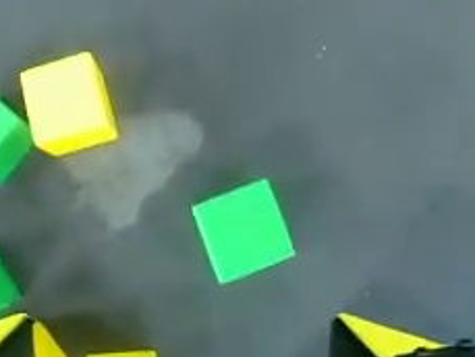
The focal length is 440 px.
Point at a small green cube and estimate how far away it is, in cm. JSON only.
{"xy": [241, 225], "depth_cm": 15.0}
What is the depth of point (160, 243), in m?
0.178
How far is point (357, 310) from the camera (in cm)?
17.5
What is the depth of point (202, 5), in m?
0.193
